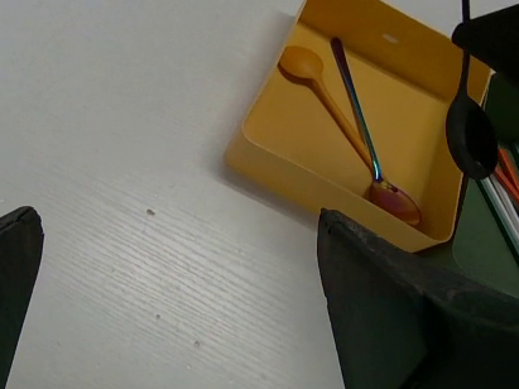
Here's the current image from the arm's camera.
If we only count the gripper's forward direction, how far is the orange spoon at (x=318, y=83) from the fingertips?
0.276 m
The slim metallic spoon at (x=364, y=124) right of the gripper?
Yes
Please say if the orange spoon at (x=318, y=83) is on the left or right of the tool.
Right
